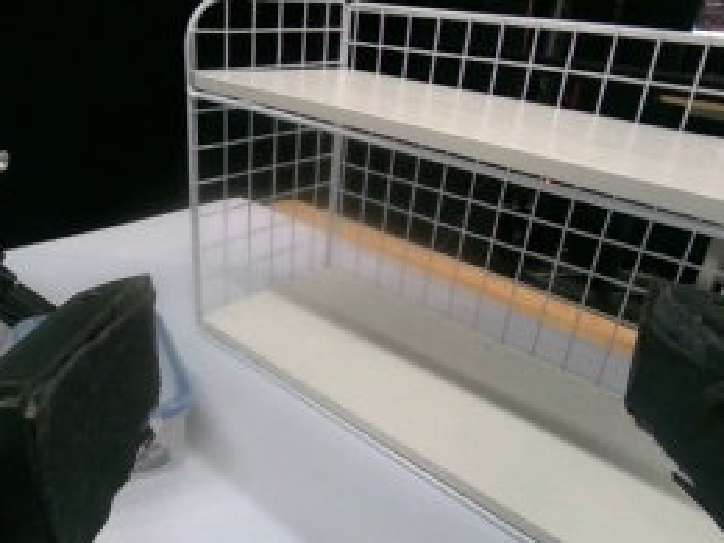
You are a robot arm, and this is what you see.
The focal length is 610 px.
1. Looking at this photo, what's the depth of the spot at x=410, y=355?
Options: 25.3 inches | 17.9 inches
17.9 inches
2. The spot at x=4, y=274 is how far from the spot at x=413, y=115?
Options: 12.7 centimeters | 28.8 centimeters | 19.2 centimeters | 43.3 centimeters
28.8 centimeters
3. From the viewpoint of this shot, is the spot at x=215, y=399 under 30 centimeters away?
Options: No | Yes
No
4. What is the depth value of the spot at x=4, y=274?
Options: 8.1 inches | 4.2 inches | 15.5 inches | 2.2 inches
15.5 inches
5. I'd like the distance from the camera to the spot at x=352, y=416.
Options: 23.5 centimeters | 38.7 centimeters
38.7 centimeters
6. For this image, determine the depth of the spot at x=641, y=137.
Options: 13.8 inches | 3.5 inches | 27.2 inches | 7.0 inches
13.8 inches
